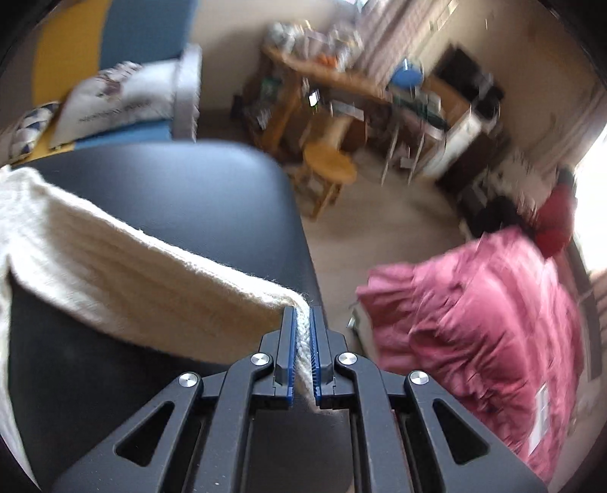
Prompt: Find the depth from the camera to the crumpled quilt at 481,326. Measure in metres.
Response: ~0.341 metres.

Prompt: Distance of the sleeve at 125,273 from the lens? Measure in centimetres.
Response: ~13.0 centimetres.

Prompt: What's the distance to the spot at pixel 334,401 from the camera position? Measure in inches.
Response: ~2.5 inches.

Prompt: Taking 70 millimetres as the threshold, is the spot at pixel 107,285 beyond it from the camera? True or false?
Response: True.

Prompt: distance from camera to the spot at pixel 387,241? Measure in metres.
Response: ~1.111 metres.

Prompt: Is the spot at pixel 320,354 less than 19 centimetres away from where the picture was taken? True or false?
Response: True.

